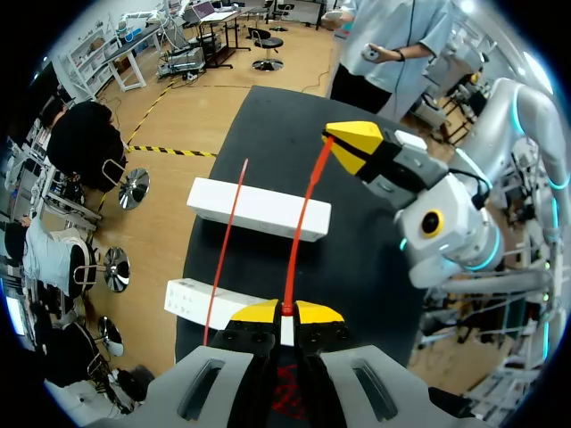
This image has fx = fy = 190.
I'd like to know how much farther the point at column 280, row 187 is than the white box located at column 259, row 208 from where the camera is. 13.3 cm
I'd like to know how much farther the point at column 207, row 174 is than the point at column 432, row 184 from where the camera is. 112.4 cm
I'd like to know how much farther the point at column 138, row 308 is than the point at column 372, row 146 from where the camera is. 82.6 cm
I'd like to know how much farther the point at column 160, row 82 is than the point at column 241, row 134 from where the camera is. 103.4 cm
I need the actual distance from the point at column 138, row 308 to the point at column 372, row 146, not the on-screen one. 163.6 cm
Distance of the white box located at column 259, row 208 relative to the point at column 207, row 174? 113.2 cm
